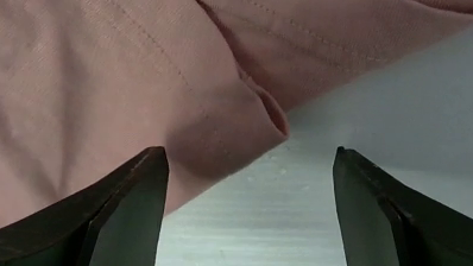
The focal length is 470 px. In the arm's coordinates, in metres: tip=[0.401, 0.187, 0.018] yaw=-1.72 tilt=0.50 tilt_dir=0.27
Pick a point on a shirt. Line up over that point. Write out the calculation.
Shirt: pixel (169, 12)
Spot straight below the gripper: (247, 158)
Error right in the picture ≈ -0.023 m
Error up in the picture ≈ 0.046 m
Picture right, in the arm's axes = (cos(yaw), sin(yaw)) = (cos(-1.72), sin(-1.72)) = (-0.149, -0.989)
Picture up, in the arm's axes = (-sin(yaw), cos(yaw)) = (0.989, -0.149)
Move = error right × picture right + error up × picture up = -0.023 × (-0.149, -0.989) + 0.046 × (0.989, -0.149) = (0.049, 0.016) m
Goal = tip + move = (0.401, 0.187) + (0.049, 0.016) = (0.450, 0.203) m
Distance to move = √(0.049² + 0.016²) = 0.052 m
Lined up before the move (within 0.02 m)? 0.052 ≥ 0.02, so no
